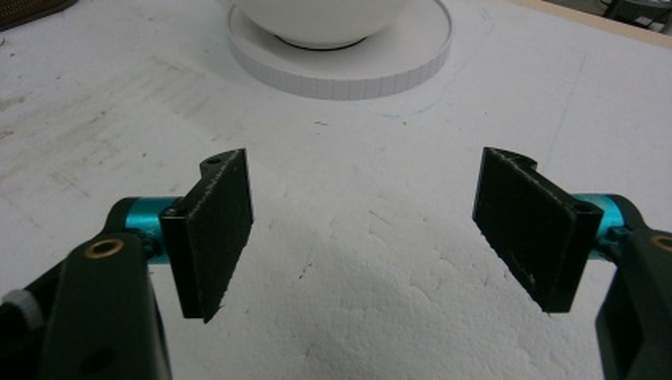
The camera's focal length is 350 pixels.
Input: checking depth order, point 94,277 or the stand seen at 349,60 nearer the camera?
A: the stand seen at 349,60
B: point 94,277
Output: B
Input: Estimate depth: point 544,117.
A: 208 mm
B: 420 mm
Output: A
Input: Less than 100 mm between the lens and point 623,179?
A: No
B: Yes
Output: A
